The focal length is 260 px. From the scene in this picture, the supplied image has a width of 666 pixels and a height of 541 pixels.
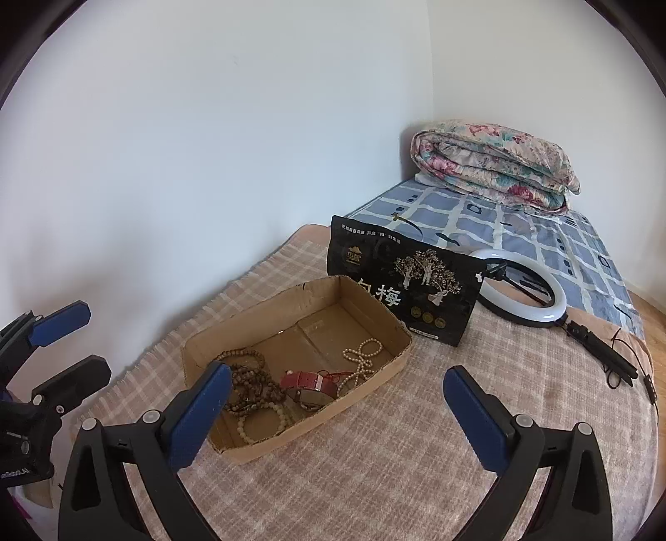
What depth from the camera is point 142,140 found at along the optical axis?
249 mm

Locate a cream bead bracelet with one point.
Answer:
(264, 420)

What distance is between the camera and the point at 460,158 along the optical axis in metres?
0.848

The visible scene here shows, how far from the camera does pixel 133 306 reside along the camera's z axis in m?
0.333

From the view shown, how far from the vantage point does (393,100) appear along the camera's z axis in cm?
77.2

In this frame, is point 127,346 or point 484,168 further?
point 484,168

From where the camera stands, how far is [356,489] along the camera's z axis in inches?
8.23

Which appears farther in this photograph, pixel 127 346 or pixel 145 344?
pixel 145 344

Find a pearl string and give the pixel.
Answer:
(362, 357)

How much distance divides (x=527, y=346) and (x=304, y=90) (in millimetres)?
682

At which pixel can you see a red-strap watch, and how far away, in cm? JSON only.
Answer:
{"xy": [310, 384], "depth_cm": 25.5}

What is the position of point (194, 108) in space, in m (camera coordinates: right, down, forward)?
(-0.228, -0.291, 0.293)

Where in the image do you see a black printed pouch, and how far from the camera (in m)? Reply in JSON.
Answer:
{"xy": [399, 283], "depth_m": 0.359}

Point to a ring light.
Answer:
(524,286)

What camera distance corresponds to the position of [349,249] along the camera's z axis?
1.263 feet

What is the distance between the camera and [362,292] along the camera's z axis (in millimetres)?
363

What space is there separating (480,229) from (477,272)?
1.621ft

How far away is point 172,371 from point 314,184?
53.0 centimetres

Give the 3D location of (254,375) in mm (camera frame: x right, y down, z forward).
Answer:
(-103, 114, 306)

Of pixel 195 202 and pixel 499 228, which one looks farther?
pixel 499 228

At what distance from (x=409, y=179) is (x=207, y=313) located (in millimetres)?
1039

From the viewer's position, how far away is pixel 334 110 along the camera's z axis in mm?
561

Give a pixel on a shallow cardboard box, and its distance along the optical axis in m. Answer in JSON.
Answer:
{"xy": [303, 300], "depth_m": 0.387}
